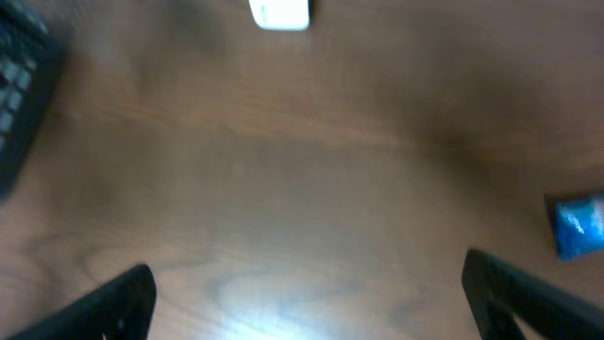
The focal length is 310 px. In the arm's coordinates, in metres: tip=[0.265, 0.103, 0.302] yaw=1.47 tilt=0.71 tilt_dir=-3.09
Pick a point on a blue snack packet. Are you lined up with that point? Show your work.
Blue snack packet: at (578, 222)
Spot straight below the gripper: (332, 260)
Error right in the image ≈ 0.267 m
Error up in the image ≈ 0.041 m
Image right, in the arm's axes = (cos(yaw), sin(yaw)) = (cos(1.47), sin(1.47)) = (0.101, 0.995)
Image up, in the arm's axes = (-sin(yaw), cos(yaw)) = (-0.995, 0.101)
Move = error right · image right + error up · image up = 0.267 · (0.101, 0.995) + 0.041 · (-0.995, 0.101) = (-0.014, 0.270) m
Goal = tip + move = (0.265, 0.103) + (-0.014, 0.270) = (0.251, 0.373) m
Distance to move = √((-0.014)² + 0.270²) = 0.270 m
Lined up (within 0.02 m)? 0.270 ≥ 0.02, so no
